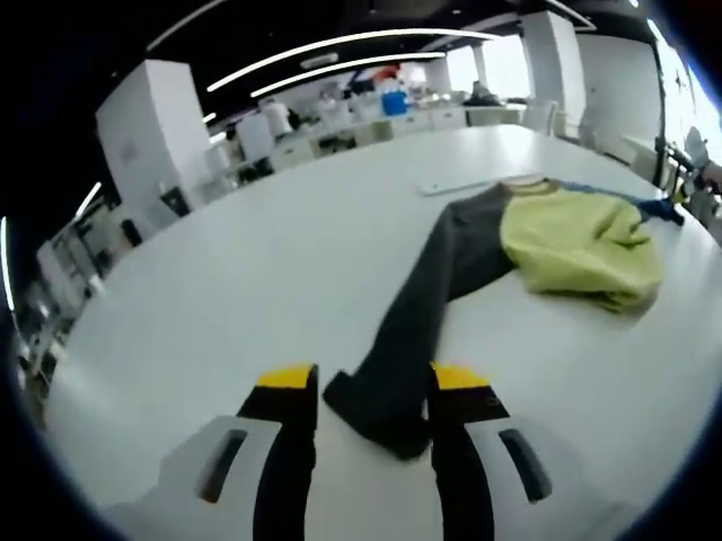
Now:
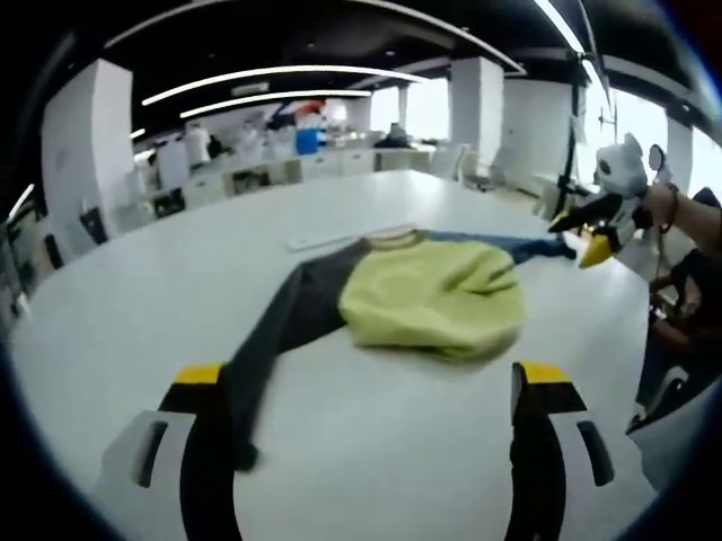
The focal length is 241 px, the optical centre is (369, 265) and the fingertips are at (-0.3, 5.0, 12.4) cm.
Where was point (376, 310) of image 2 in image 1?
[547, 251]
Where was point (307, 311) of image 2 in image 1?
[467, 255]
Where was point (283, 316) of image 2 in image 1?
[446, 258]
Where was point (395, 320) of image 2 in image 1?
[570, 262]
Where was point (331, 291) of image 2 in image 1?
[486, 234]
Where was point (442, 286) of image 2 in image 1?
[594, 233]
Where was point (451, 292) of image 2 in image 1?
[599, 241]
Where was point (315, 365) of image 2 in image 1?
[493, 314]
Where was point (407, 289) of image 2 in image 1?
[565, 233]
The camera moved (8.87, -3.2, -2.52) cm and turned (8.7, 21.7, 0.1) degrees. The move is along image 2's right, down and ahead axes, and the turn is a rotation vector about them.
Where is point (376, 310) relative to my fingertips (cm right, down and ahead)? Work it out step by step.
Same point in image 1: (547, 251)
Lens distortion: too large to triangulate
Depth ~ 27.6 cm
Right of the camera = (x - centre x) * depth / focal length = (376 - 369) * 27.6 / 241 = 0.8 cm
Down from the camera = (y - centre y) * depth / focal length = (310 - 265) * 27.6 / 241 = 5.2 cm
Offset = (right, down, depth) - fingertips = (0.8, 5.2, 27.6) - (-0.3, 5.0, 12.4) = (1.1, 0.2, 15.2) cm
Between the fingers? no
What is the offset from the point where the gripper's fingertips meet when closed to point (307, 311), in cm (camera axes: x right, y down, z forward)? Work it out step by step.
Same point in image 1: (467, 255)
Lens distortion: too large to triangulate
Depth ~ 29.1 cm
Right of the camera ~ -7.8 cm
Down from the camera ~ 5.8 cm
Offset = (right, down, depth) - fingertips = (-7.8, 5.8, 29.1) - (-0.3, 5.0, 12.4) = (-7.5, 0.8, 16.7) cm
Between the fingers? no
